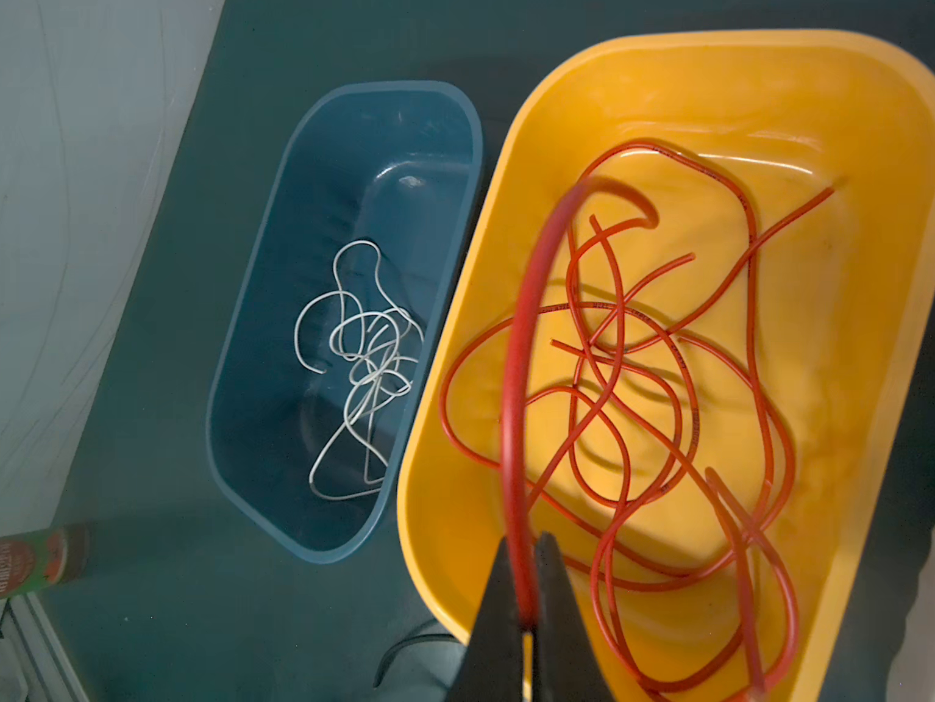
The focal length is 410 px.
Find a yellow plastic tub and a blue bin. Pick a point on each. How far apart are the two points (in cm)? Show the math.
Yellow plastic tub: pixel (806, 111), depth ≈ 16.7 cm
Blue bin: pixel (383, 154), depth ≈ 30.4 cm
Offset in the image plane ≈ 22.3 cm
Depth offset = 30.4 − 16.7 = 13.7 cm
Straight-line distance = √(offset in the image plane² + depth offset²) = √(22.3² + 13.7²) = 26.2 cm
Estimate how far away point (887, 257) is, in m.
0.143
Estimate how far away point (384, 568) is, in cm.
26.4
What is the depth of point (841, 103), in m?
0.154
